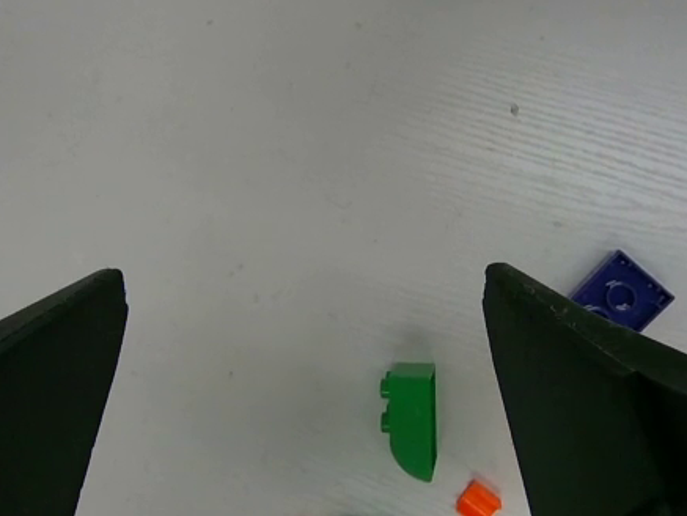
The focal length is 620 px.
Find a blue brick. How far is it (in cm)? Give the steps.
Position in the image: (621, 290)
Endpoints: (595, 273), (650, 322)
Size in the image = √((650 - 595)² + (322 - 273)²) = 74 px
True size ≈ 3.2 cm
Depth = focal length × true size / size in the image = 620 × 3.2 / 74 = 26.8 cm
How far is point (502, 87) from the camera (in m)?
0.310
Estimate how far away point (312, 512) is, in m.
0.324
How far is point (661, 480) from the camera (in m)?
0.071
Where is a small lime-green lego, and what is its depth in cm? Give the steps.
Position in the image: (407, 384)
Endpoints: (381, 423), (434, 423)
Size in the image = 434 - 381 = 53 px
True size ≈ 2.5 cm
Depth = focal length × true size / size in the image = 620 × 2.5 / 53 = 29.2 cm
